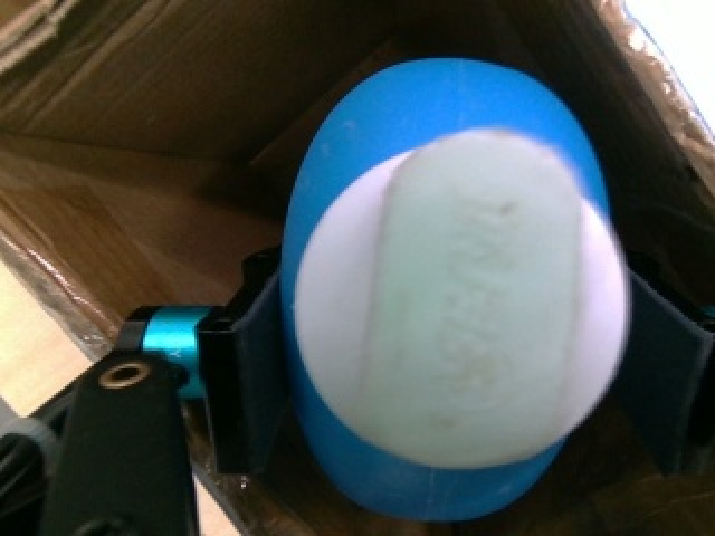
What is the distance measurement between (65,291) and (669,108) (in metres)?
0.102

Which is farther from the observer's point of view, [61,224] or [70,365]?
[70,365]

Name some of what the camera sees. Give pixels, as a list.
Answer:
- blue bottle (436,144)
- white cap (465,311)

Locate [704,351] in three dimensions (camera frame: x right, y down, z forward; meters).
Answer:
(0.052, 0.013, 0.068)

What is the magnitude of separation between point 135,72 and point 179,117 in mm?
36

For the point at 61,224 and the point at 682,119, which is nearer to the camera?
the point at 682,119

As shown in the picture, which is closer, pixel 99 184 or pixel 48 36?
pixel 48 36

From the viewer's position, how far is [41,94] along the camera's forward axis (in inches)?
3.65

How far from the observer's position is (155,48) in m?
0.105

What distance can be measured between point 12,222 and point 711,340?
0.366ft

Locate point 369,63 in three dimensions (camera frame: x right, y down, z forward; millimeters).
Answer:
(6, -94, 224)

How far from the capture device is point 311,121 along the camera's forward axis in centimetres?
23.3

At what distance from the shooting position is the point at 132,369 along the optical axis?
71 mm

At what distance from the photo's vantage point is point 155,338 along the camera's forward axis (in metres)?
0.077

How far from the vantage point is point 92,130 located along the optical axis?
11.6 centimetres

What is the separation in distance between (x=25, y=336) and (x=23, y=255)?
0.243 metres

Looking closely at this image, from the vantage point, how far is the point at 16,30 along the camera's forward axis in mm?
77

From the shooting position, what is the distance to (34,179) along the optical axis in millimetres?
96
